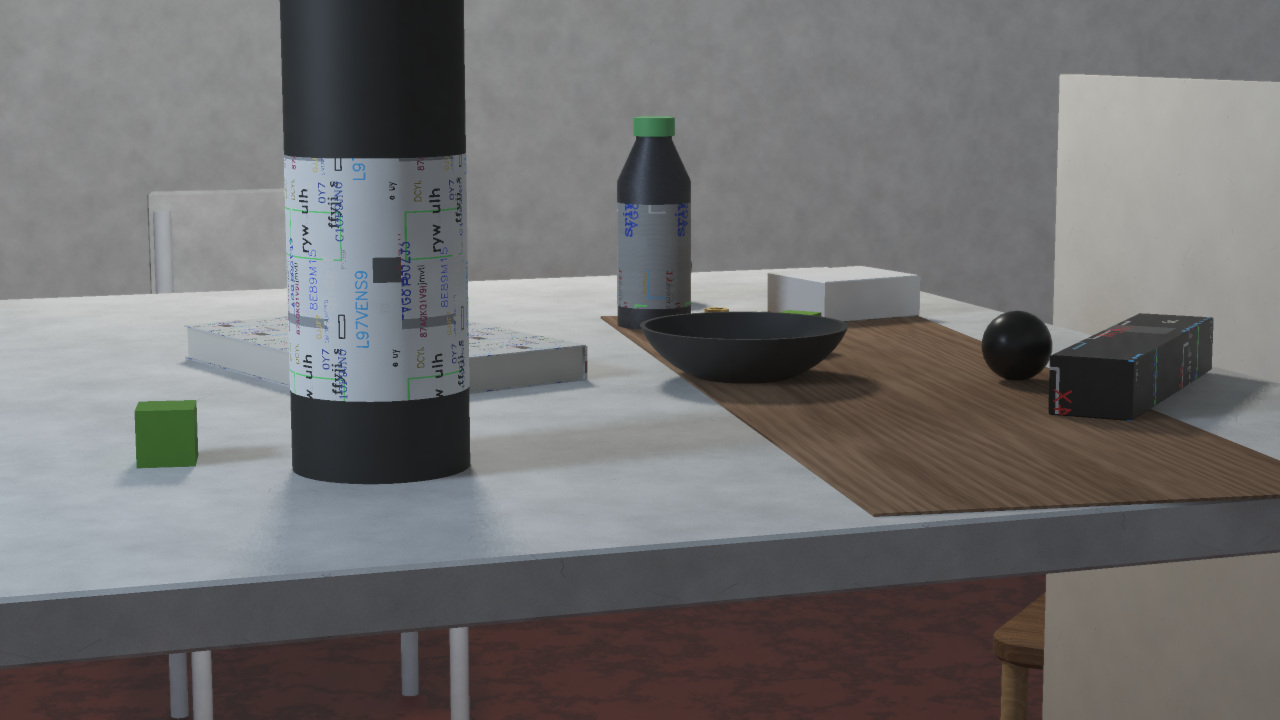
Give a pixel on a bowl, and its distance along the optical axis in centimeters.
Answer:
(744,353), 127.9 centimeters

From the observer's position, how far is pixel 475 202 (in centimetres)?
457.7

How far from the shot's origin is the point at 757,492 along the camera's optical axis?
1012 millimetres

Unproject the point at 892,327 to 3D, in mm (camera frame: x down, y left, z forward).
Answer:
(-23, -182, 1558)

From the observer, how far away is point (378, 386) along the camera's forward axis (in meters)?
1.025

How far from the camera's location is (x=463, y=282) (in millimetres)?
1051

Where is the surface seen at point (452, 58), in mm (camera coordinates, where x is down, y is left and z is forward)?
(-143, 89, 1027)

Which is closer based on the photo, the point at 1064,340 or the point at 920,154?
the point at 1064,340

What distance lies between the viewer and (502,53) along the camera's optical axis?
4.548 meters

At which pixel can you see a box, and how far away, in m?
(1130, 366), 1.180 m

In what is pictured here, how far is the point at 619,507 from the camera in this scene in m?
0.981

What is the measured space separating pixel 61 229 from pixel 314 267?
3.461 m

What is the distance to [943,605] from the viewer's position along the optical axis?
4.169 m

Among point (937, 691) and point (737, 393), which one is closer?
point (737, 393)

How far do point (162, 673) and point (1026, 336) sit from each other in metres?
2.717

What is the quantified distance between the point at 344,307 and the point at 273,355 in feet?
1.051

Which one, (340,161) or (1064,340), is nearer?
(340,161)

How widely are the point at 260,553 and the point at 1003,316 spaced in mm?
572

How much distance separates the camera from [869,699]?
3.586 meters
